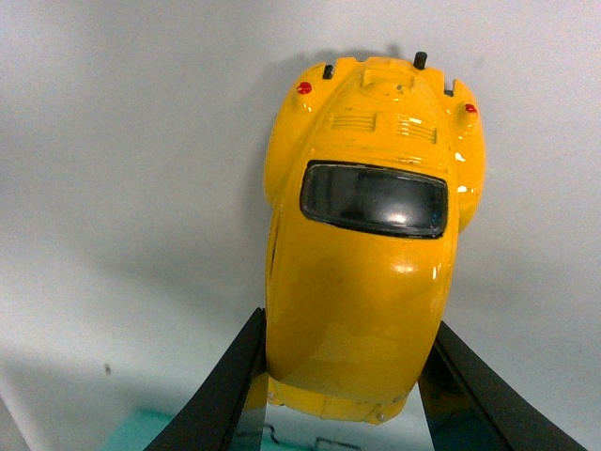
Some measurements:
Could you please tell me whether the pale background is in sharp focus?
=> No, the pale background looks soft and blurry.
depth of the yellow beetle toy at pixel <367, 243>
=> 6.7 cm
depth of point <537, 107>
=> 8.5 cm
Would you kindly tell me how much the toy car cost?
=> I'm sorry, but I can't tell the toy car's price from this photo.
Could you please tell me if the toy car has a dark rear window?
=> Yes, it does.
